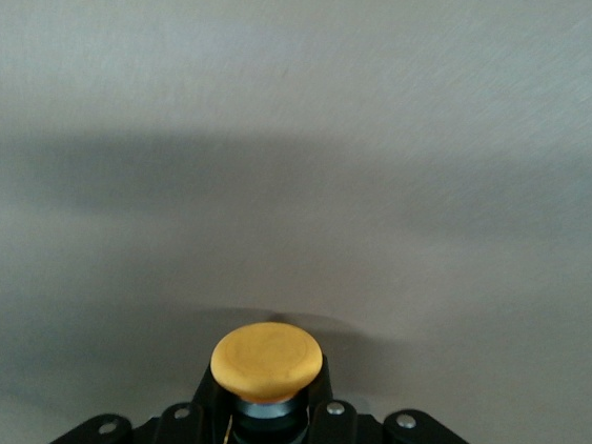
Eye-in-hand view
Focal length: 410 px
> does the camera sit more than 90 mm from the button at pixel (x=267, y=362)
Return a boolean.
true
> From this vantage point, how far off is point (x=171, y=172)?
167 mm
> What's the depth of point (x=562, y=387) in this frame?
162 mm
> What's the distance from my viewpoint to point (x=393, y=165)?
154 mm
